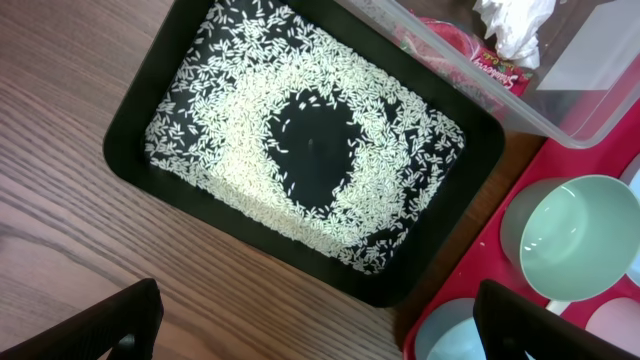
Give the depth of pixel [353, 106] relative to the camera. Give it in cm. 28.0 centimetres.
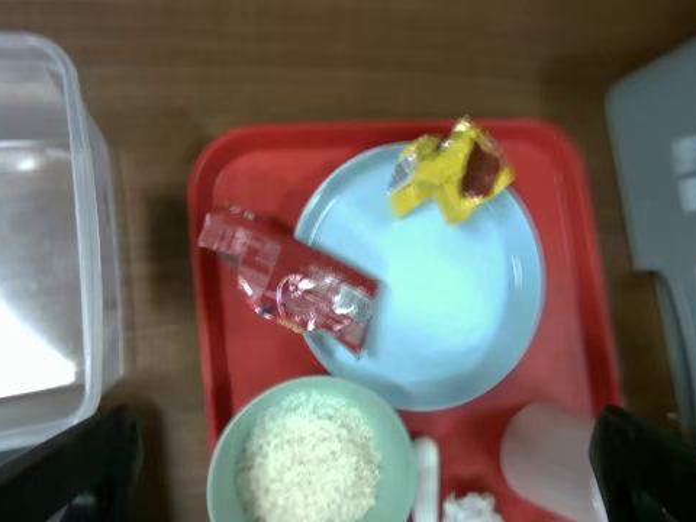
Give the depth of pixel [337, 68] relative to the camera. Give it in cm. 35.2 centimetres.
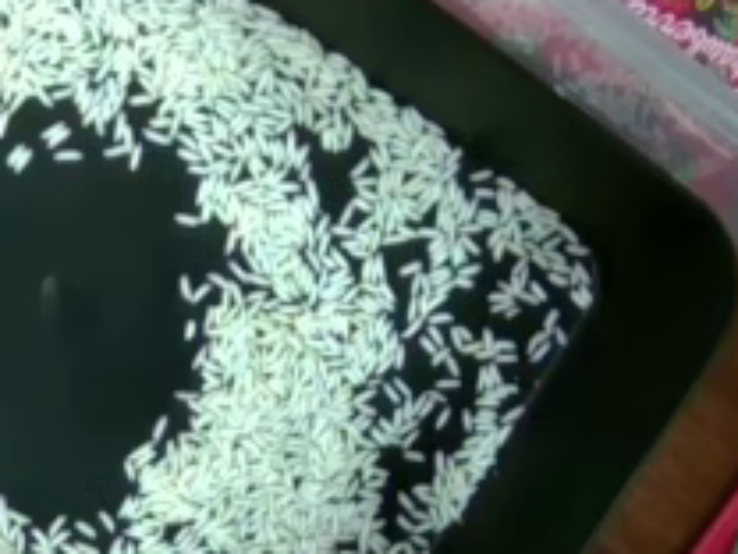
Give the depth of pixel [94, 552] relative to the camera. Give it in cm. 28.3 centimetres.
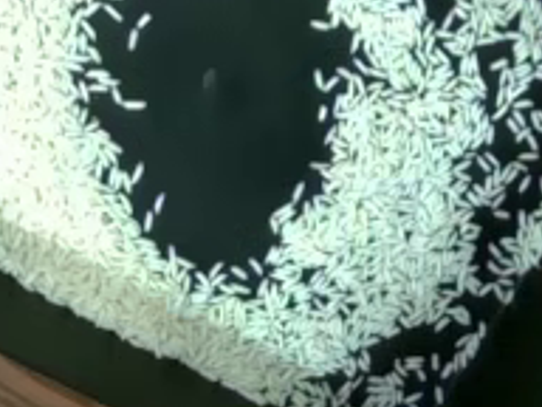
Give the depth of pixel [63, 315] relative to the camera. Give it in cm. 28.8 centimetres.
